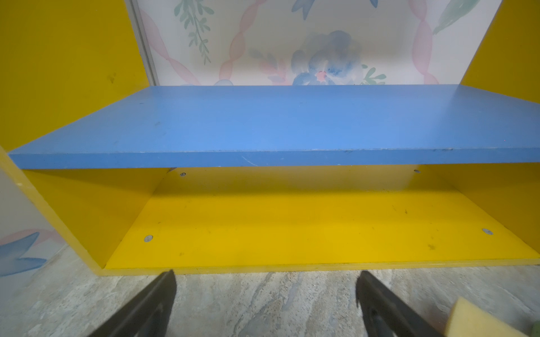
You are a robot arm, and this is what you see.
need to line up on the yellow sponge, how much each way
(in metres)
right: 0.163 meters; down: 0.076 meters
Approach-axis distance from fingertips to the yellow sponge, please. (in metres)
0.020 meters
